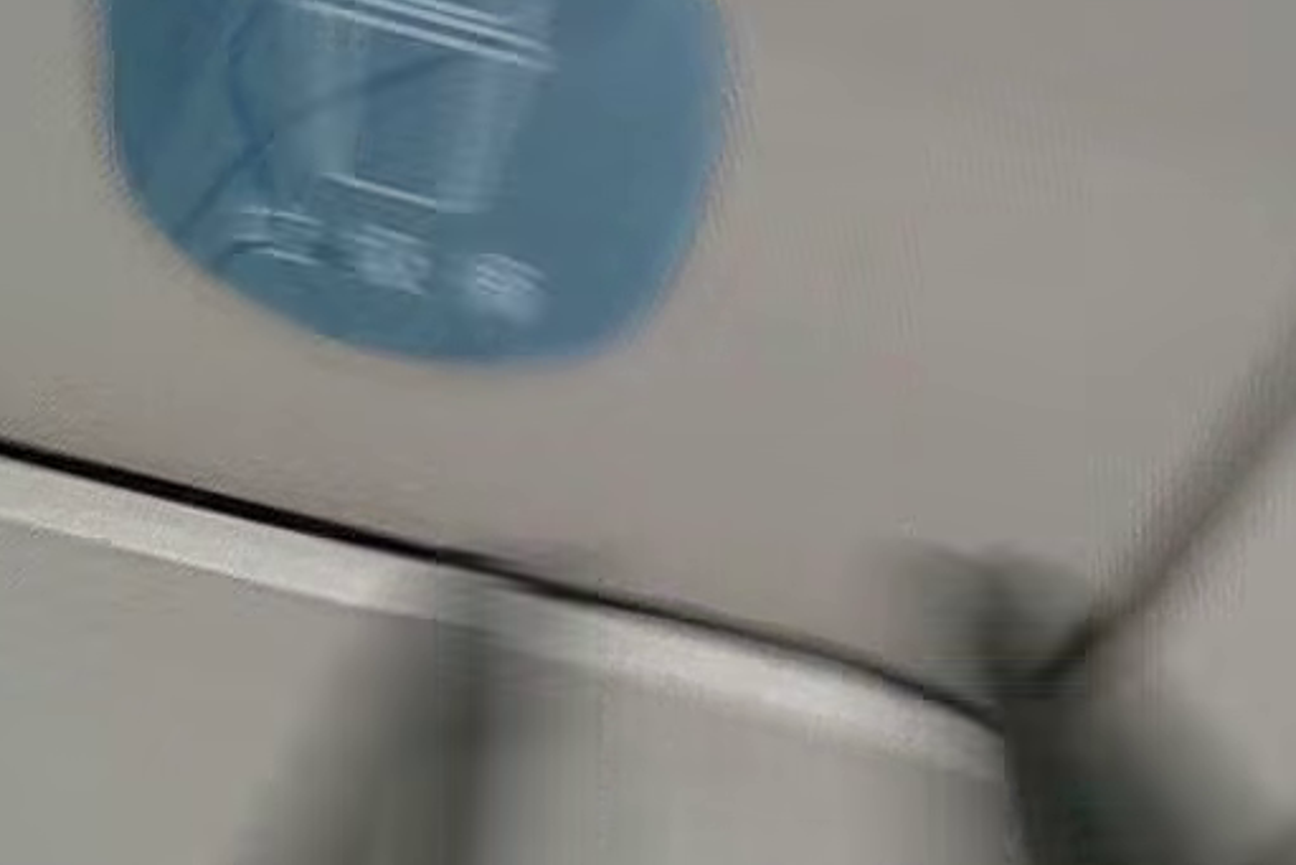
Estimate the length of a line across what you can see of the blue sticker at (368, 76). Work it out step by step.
Actual size ≈ 9.6 cm
Edges: (106, 11), (711, 162)
Size in the image = √((711 − 106)² + (162 − 11)²) = 624 px
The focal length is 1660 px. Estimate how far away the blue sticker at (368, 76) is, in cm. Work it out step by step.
Distance from the camera = focal length × actual size ÷ size in the image = 1660 × 9.6 ÷ 624 = 25.5 cm
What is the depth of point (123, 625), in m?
0.339
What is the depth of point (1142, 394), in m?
0.284
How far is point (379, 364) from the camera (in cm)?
30.4
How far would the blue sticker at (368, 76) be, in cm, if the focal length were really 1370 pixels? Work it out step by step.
Distance from the camera = focal length × actual size ÷ size in the image = 1370 × 9.6 ÷ 624 = 21.1 cm
